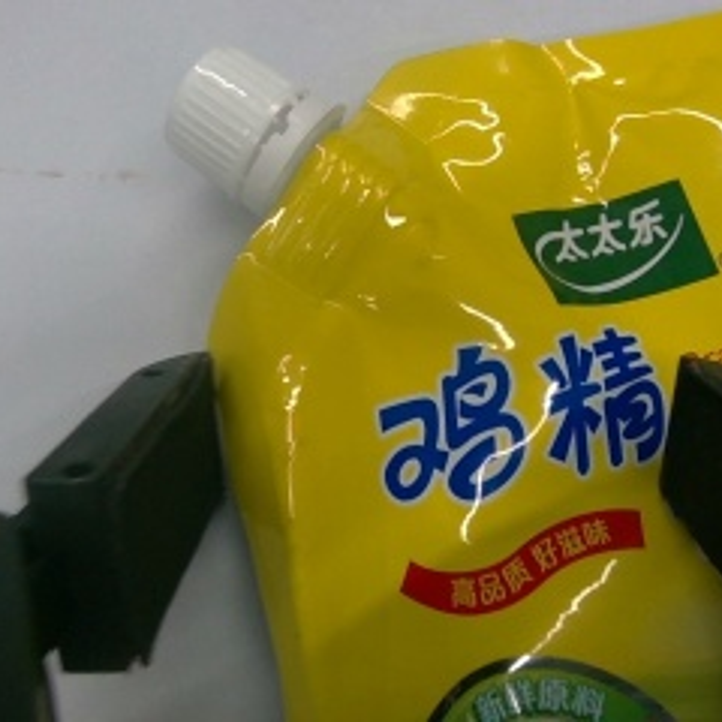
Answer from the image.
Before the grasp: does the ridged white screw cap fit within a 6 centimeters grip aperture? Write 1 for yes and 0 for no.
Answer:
1
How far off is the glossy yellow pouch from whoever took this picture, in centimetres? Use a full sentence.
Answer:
From the lens, the glossy yellow pouch is about 10.2 centimeters away.
